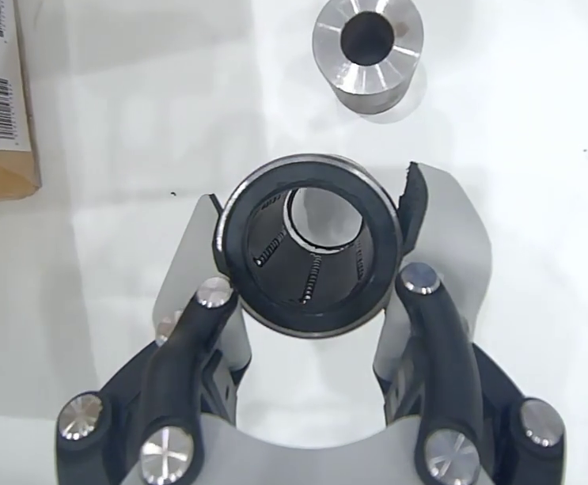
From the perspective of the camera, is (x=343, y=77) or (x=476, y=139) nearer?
(x=343, y=77)

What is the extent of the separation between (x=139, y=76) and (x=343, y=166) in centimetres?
15.3

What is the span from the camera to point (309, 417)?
20.5 centimetres

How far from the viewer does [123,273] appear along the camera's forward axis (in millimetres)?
217

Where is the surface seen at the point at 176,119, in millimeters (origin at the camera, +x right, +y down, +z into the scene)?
(-62, -63, 193)

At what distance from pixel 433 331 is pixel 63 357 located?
0.24 meters

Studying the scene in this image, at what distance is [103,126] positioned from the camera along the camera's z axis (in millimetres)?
204

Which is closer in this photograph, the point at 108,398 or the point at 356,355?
the point at 108,398

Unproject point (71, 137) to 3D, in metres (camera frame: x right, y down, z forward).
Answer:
(-0.125, -0.058, 0.210)

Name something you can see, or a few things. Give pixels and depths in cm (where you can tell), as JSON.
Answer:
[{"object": "small steel bushing", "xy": [369, 48], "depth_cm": 12.0}, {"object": "black-rimmed bearing", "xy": [311, 250]}]

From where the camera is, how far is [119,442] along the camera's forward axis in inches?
3.06

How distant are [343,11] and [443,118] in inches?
2.78

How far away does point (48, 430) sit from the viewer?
252mm

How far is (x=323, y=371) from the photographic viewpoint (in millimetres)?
199

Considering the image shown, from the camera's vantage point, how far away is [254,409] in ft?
0.70

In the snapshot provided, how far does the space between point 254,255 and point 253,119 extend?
0.339 feet

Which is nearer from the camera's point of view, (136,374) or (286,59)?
(136,374)

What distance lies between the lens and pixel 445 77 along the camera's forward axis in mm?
157
